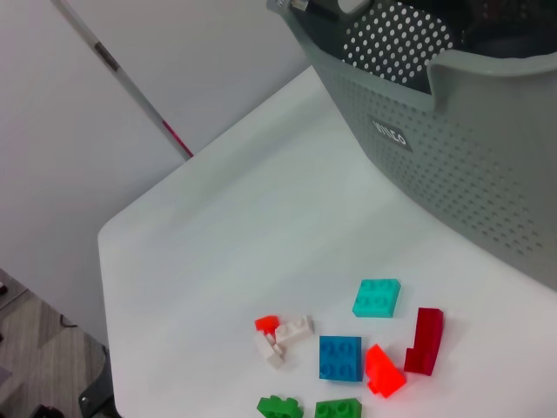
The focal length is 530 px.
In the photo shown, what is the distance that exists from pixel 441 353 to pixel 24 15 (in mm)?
647

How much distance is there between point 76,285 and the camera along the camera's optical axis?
3.000 feet

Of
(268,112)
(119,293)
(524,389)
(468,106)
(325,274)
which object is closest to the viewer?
(468,106)

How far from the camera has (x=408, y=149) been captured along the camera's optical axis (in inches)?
14.73

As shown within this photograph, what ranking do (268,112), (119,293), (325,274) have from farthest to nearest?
(268,112) > (119,293) > (325,274)

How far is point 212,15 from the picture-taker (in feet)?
2.479

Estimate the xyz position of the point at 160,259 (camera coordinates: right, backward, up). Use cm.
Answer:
(-15.3, -65.9, -5.8)

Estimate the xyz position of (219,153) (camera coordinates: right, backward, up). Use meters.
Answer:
(-0.094, -0.778, 0.087)

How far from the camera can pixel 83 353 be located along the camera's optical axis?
2021 millimetres

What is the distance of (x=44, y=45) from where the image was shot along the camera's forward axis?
70.8 centimetres

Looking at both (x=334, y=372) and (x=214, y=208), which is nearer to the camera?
(x=334, y=372)

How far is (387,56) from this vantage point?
1.806ft

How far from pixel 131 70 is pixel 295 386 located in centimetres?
53.6

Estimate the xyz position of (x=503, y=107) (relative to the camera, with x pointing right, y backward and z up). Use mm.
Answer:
(97, -234, 46)

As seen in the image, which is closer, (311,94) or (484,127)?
(484,127)

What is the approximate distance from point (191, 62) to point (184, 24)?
2.08 inches

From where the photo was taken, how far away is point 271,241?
1.822ft

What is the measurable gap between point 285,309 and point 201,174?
343mm

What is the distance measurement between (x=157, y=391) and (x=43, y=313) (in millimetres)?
2195

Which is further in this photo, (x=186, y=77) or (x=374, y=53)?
(x=186, y=77)

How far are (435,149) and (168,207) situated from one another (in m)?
0.490

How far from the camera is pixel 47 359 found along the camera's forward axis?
2136mm

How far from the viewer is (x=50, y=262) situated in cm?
87.7
